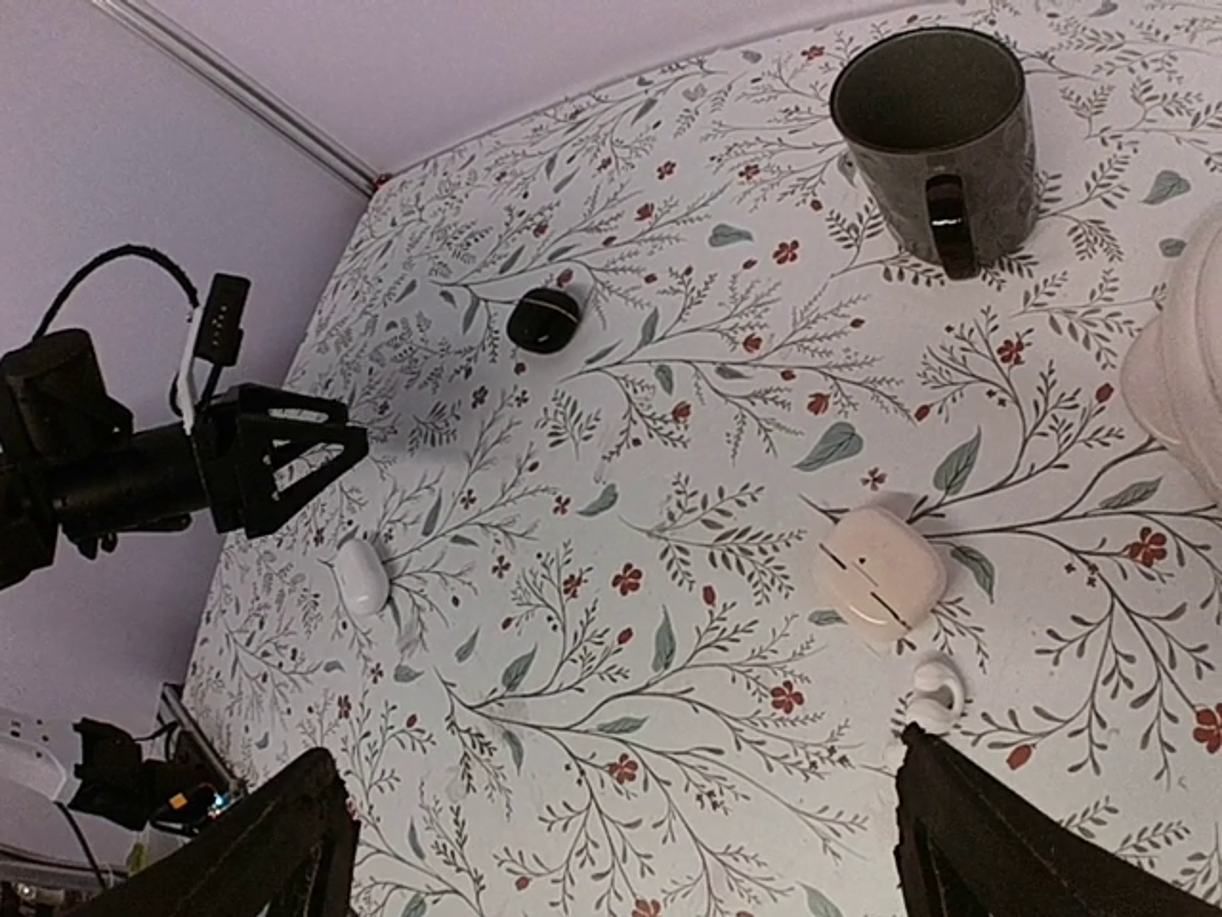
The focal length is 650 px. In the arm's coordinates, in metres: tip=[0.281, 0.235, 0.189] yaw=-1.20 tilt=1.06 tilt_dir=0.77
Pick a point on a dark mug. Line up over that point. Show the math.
Dark mug: at (930, 109)
Where the gripper would land: (881, 760)
Gap right in the image ≈ 0.103 m
Gap up in the image ≈ 0.273 m
Image right, in the arm's axes = (cos(yaw), sin(yaw)) = (cos(-1.20), sin(-1.20)) = (0.362, -0.932)
Image up, in the arm's axes = (-sin(yaw), cos(yaw)) = (0.932, 0.362)
Move = gap right × image right + gap up × image up = 0.103 × (0.362, -0.932) + 0.273 × (0.932, 0.362) = (0.292, 0.003) m
Goal = tip + move = (0.281, 0.235) + (0.292, 0.003) = (0.573, 0.238) m
Length of the move = √(0.292² + 0.003²) = 0.292 m
Lined up already (within 0.02 m)? 0.292 ≥ 0.02, so no
